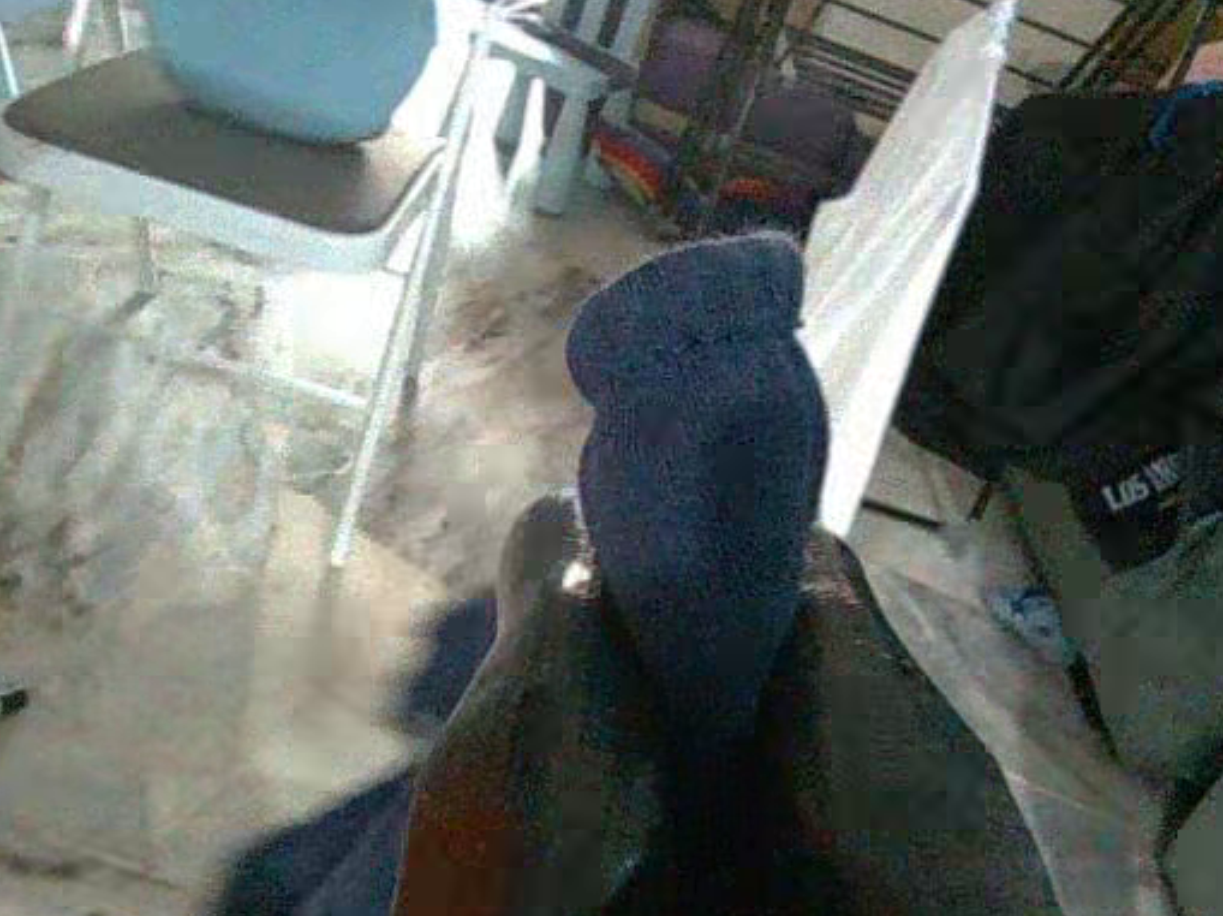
the cloth span across (millimetres)	16
the cloth span (millimetres)	34
